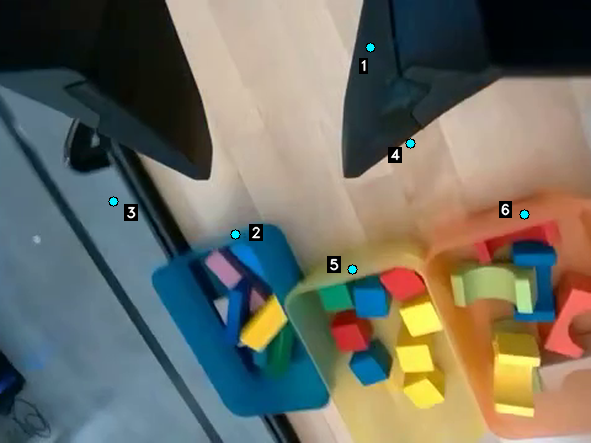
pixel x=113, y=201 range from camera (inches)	64.0
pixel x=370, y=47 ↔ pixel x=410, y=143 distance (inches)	10.5
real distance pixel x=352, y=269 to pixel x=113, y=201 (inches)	59.4
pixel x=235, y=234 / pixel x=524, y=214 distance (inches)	10.4
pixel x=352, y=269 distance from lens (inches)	13.1
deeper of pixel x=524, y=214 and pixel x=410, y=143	pixel x=410, y=143
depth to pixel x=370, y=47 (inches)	2.9
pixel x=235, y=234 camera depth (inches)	16.3
